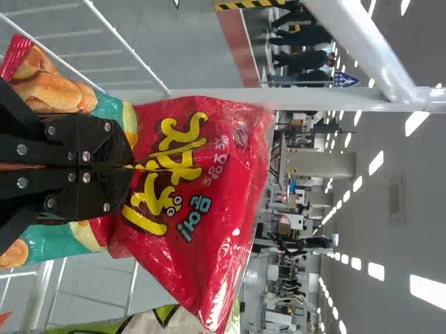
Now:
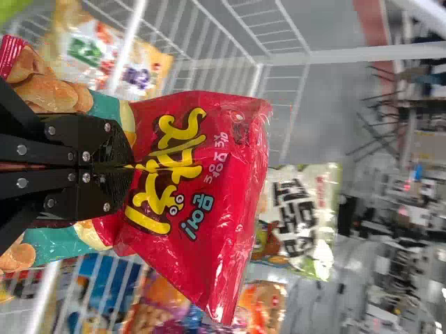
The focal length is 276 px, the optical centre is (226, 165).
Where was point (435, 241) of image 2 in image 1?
[312, 245]
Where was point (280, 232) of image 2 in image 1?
out of view
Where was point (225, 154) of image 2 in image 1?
moved
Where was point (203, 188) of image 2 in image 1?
moved
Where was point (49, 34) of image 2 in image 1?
out of view
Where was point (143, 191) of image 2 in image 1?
moved
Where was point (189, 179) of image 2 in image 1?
moved
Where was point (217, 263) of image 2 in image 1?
moved
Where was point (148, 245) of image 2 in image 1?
moved
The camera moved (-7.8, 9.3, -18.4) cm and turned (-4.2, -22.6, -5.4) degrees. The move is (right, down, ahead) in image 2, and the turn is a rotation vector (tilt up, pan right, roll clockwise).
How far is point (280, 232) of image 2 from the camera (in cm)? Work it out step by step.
In image 1: out of view, so can't triangulate
Depth ≈ 37.6 cm
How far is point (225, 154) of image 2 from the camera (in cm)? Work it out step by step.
In image 1: it moved, so can't triangulate
Depth ≈ 17.8 cm
